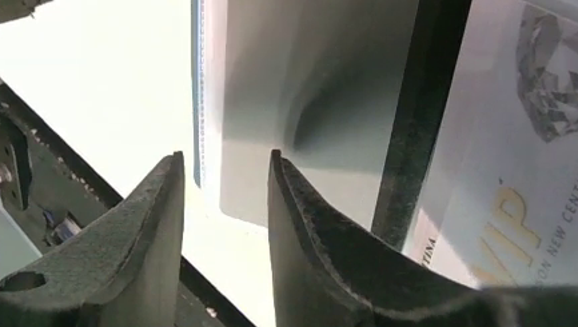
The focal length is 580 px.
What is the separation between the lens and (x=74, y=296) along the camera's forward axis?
64 millimetres

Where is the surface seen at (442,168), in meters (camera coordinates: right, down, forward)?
(0.034, 0.001, 0.135)

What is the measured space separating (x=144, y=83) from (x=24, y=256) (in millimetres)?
288

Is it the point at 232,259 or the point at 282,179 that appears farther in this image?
the point at 232,259

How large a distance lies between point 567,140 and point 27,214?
37.2cm

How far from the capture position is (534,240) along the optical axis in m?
0.12

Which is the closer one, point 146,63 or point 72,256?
point 72,256

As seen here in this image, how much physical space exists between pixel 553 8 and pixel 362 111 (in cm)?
5.4

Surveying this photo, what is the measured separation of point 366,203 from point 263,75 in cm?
4.4

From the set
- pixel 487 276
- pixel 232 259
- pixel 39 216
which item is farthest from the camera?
pixel 39 216

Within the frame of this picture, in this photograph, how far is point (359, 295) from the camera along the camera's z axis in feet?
0.22

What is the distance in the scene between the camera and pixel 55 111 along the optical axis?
302 mm

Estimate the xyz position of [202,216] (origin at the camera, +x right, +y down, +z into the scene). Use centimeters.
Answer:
(-3.7, 2.2, 24.5)

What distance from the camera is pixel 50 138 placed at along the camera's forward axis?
12.84 inches

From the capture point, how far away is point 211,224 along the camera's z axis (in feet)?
0.80

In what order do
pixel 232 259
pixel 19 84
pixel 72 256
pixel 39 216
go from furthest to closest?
pixel 39 216 > pixel 19 84 > pixel 232 259 > pixel 72 256

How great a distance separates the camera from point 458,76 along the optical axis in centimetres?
12.2

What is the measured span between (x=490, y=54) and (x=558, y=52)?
0.01 m

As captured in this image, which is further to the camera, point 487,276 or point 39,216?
point 39,216

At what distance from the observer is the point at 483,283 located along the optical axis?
13.7cm

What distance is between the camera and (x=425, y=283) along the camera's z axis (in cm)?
7.5

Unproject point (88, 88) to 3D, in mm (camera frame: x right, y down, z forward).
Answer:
(-95, -35, 264)

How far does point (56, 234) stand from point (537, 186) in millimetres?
324
